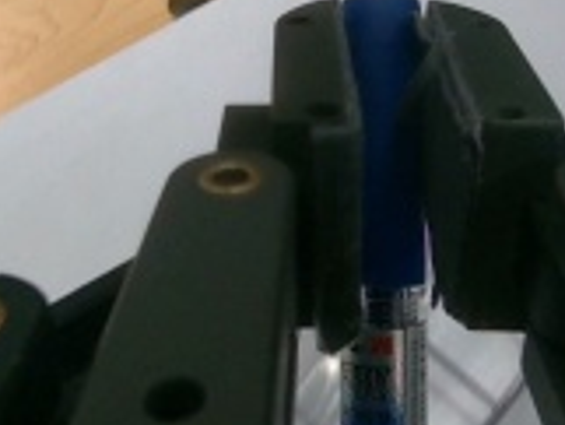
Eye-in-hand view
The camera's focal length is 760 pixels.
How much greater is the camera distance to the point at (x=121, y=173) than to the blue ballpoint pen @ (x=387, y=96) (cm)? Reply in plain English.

Looks like 22.5 cm.

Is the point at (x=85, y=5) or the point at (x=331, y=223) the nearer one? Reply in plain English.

It's the point at (x=331, y=223).

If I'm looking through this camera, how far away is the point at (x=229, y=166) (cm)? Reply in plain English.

It's 8.2 cm away.

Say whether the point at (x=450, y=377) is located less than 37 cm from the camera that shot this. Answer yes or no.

yes

